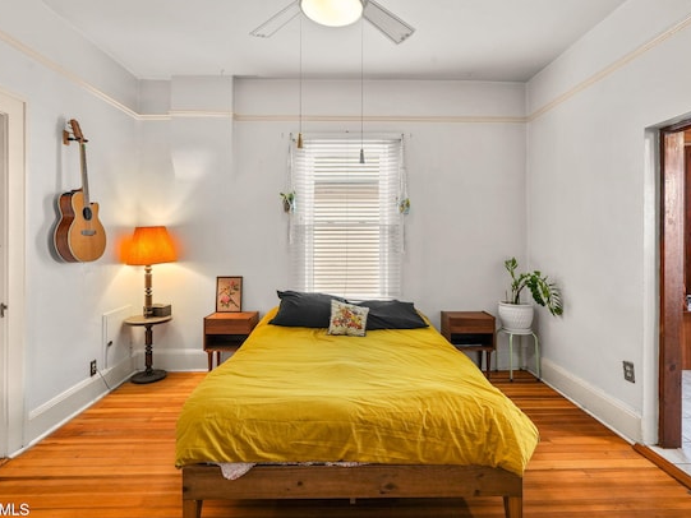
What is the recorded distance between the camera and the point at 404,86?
406cm

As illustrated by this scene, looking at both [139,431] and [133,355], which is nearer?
[139,431]

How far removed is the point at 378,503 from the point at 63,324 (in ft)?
8.28

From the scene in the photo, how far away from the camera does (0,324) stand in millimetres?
2477

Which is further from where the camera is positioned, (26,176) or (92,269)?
(92,269)

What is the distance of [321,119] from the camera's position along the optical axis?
4.05 m

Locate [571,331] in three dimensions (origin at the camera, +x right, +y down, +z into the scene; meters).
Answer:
(1.88, 0.60, 3.41)

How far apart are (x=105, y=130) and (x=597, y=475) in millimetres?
4312

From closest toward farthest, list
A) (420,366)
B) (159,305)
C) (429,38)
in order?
(420,366) → (429,38) → (159,305)

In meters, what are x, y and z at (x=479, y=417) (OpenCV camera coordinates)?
(0.61, 0.72, 1.85)

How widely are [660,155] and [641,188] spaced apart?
0.74ft

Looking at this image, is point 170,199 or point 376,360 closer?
point 376,360

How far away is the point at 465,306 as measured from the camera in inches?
162

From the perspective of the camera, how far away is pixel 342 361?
8.21 ft

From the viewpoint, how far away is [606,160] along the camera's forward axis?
2.95 m

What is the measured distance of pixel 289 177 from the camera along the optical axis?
4.05m

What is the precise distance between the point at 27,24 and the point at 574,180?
403 centimetres

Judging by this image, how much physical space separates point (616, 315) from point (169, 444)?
313 cm

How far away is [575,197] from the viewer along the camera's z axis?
3331mm

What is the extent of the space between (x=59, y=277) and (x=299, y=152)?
7.47 ft

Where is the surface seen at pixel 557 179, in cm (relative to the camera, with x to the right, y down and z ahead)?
(185, -70, 359)

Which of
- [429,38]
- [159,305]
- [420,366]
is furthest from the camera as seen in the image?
[159,305]

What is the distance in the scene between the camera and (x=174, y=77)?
3.95 m
